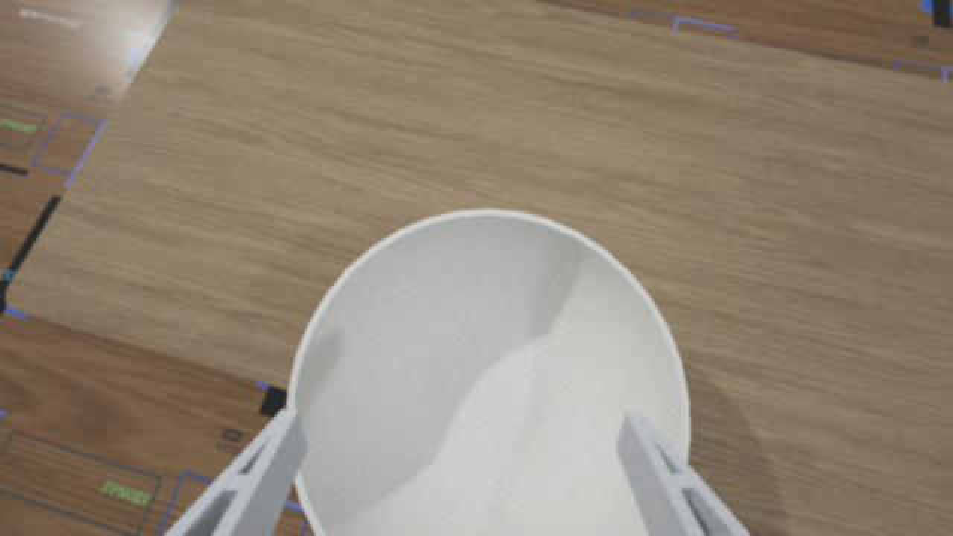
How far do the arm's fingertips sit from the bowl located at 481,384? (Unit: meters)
approximately 0.111 meters
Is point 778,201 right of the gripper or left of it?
right
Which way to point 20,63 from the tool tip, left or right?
left
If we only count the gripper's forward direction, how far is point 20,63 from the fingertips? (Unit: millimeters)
approximately 246 millimeters
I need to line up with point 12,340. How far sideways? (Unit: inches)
left by 10.4 inches
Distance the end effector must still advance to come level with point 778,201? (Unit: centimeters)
approximately 15.6 centimeters
